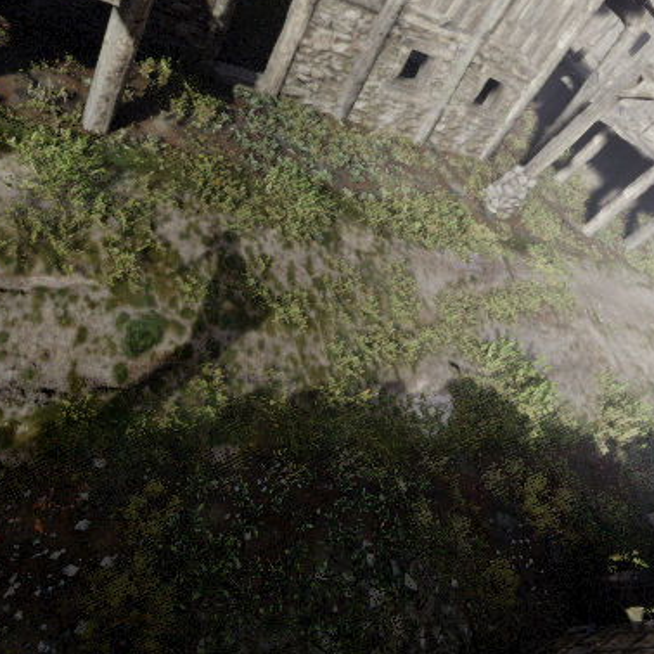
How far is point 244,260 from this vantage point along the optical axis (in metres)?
8.43

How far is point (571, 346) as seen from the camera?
11.9 m

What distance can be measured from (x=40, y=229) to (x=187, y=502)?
371 centimetres

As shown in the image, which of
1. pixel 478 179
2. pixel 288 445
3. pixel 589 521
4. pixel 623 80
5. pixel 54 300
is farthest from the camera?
pixel 478 179

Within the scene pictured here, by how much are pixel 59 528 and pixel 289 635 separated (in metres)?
2.59

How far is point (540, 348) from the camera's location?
442 inches

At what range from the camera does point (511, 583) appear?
816 centimetres

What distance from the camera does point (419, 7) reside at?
405 inches

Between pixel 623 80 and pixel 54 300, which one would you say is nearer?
pixel 54 300

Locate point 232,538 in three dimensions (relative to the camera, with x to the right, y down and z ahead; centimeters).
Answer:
(-98, 220, 646)

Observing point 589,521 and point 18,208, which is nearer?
point 18,208

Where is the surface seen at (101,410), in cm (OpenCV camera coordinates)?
(-241, 84, 638)

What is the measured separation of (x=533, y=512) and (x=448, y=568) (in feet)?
6.25

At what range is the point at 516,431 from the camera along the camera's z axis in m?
9.63

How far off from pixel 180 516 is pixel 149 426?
3.31 ft

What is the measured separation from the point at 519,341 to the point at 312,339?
484 centimetres

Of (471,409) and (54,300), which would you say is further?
(471,409)

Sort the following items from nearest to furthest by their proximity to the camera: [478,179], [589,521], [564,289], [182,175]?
[182,175], [589,521], [564,289], [478,179]

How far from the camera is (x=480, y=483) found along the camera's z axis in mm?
8810

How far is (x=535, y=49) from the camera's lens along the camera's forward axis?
12039 millimetres

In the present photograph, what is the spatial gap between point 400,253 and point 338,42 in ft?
14.8

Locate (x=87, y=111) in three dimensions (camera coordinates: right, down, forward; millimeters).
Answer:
(-3578, -3260, 8152)

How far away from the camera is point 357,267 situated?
9.61 m
